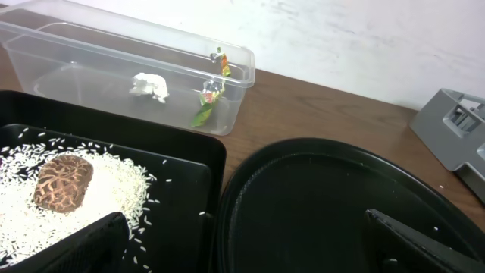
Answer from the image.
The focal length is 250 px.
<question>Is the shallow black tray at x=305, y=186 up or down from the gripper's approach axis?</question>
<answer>down</answer>
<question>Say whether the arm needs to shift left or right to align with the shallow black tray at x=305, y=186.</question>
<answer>right</answer>
